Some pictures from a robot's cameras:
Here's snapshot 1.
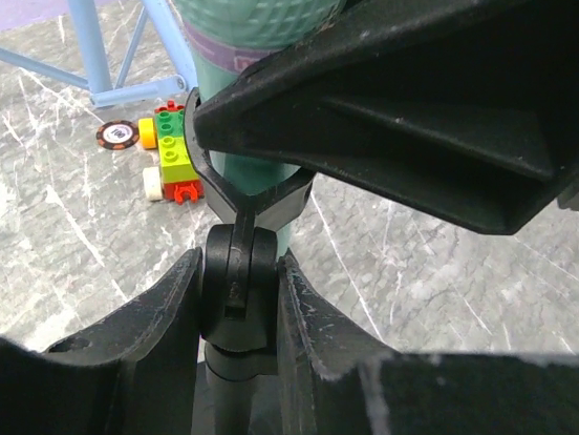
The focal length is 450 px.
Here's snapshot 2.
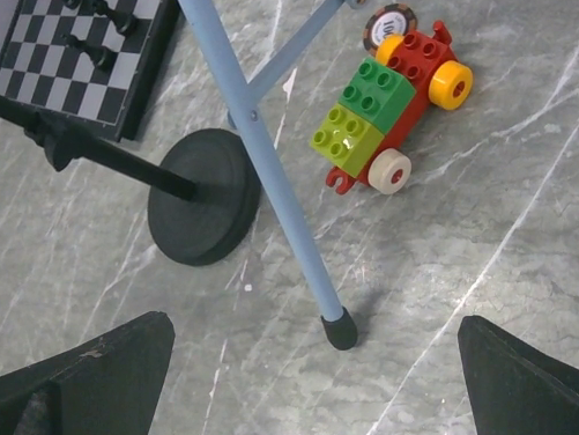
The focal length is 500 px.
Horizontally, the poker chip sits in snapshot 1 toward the left.
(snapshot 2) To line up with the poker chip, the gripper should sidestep right.
